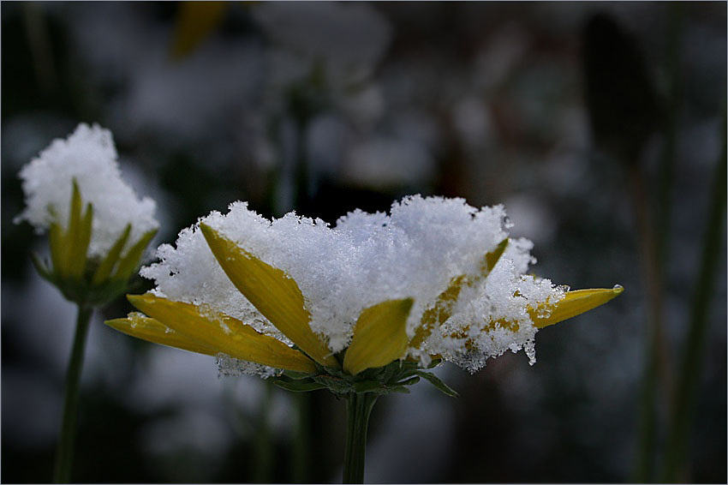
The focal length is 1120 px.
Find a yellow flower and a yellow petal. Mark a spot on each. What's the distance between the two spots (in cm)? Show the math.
Yellow flower: at (307, 350), depth: about 15.5 cm
Yellow petal: at (221, 332), depth: about 15.3 cm
Offset across the image: about 1.2 cm
Depth offset = 15.5 - 15.3 = 0.2 cm
Distance = sqrt(offset across the image^2 + depth offset^2) = sqrt(1.2^2 + 0.2^2) = 1.2 cm
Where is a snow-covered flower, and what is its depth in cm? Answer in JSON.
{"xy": [351, 294], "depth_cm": 15.3}
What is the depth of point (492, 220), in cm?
14.7
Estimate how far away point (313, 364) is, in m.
0.160
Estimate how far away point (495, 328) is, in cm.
15.6
